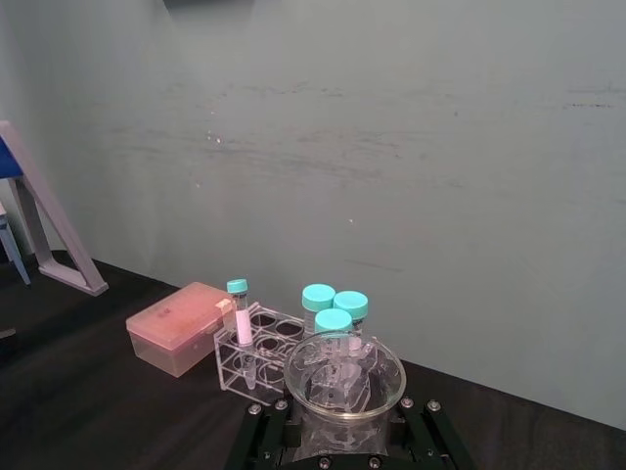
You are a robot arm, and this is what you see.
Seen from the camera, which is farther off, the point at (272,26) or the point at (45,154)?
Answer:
The point at (45,154).
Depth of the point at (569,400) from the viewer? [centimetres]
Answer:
68.8cm.
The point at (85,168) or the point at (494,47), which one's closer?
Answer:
The point at (494,47).
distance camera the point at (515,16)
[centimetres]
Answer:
52.6cm.
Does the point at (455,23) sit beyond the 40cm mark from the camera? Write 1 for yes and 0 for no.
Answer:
1
